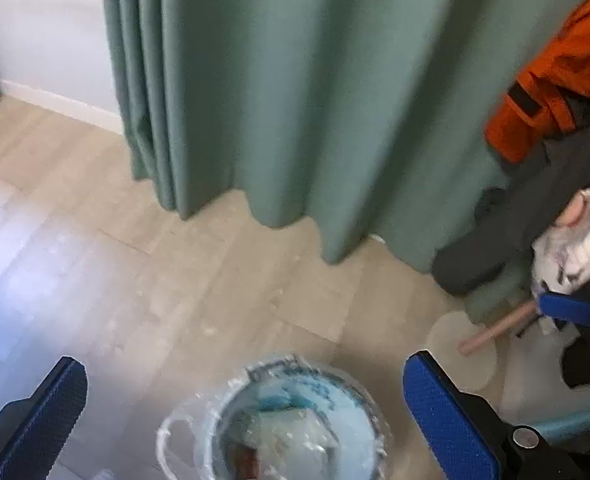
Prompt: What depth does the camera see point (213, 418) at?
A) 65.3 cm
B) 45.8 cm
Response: B

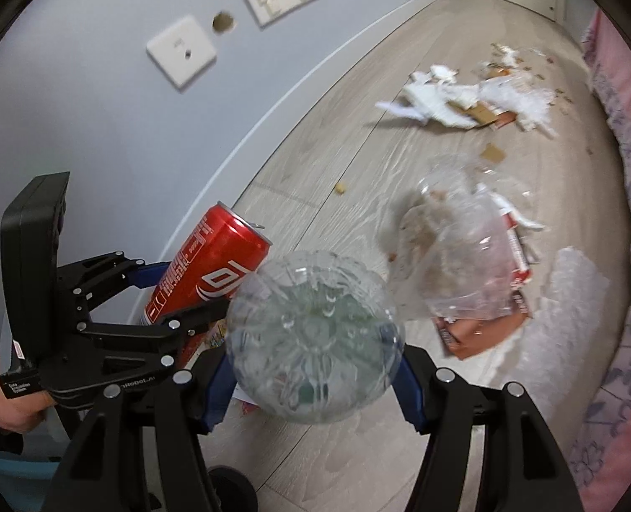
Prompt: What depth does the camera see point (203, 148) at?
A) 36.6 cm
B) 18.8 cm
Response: A

